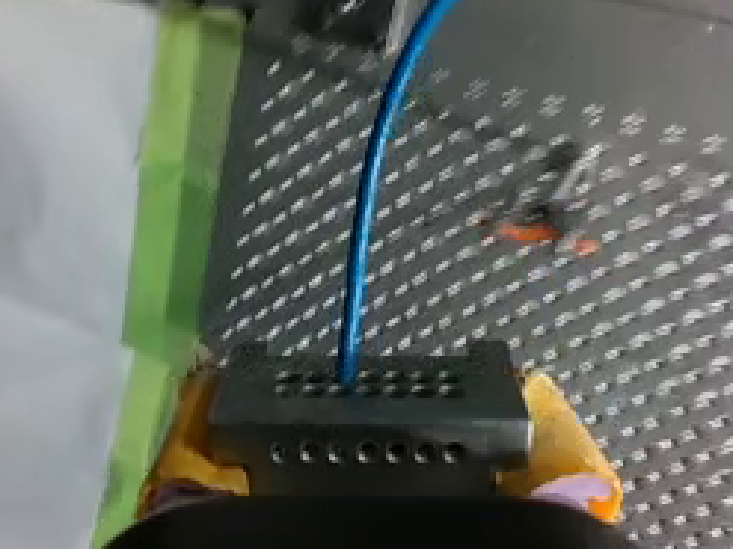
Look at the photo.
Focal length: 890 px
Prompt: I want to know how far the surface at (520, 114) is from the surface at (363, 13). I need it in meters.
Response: 0.097 meters

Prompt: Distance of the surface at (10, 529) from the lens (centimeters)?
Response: 65.7 centimeters

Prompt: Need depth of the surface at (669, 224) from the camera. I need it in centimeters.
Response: 45.3 centimeters

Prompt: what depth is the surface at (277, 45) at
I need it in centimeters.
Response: 49.0 centimeters

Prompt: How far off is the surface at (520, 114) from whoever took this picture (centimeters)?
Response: 46.0 centimeters

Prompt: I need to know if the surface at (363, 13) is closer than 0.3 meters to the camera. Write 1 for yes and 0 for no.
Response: 0

